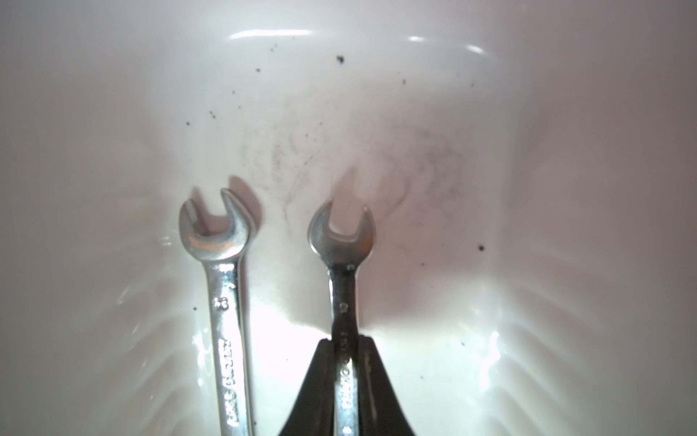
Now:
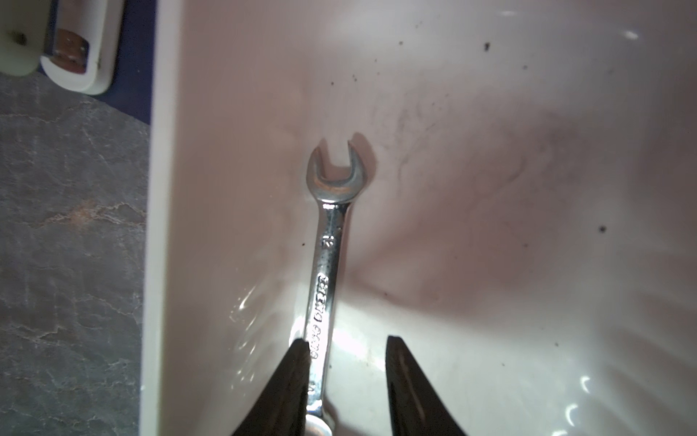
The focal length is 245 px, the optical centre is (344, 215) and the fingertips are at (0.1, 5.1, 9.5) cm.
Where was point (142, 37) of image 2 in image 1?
out of view
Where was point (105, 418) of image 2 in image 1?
out of view
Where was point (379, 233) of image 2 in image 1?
[278, 278]
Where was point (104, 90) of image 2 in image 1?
out of view
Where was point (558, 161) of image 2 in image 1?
[439, 179]
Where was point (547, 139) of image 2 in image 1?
[426, 158]
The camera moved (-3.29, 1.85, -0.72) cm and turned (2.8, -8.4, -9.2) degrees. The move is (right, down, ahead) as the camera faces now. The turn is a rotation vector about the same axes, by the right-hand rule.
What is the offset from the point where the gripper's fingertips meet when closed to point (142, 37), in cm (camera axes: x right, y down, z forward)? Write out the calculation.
In image 1: out of view, so can't triangulate
Depth ≈ 10.9 cm
Right of the camera ≈ -9.0 cm
Down from the camera ≈ -7.4 cm
Offset = (right, down, depth) - fingertips = (-9.0, -7.4, 10.9) - (0.1, 5.1, 9.5) = (-9.1, -12.5, 1.4) cm
Would the fingertips close on that exact spot? no
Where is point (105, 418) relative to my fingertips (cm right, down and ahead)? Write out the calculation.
In image 1: out of view, so can't triangulate
Depth ≈ 15.9 cm
Right of the camera ≈ -15.6 cm
Down from the camera ≈ 12.3 cm
Offset = (right, down, depth) - fingertips = (-15.6, 12.3, 15.9) - (0.1, 5.1, 9.5) = (-15.7, 7.2, 6.4) cm
Would the fingertips close on that exact spot? no
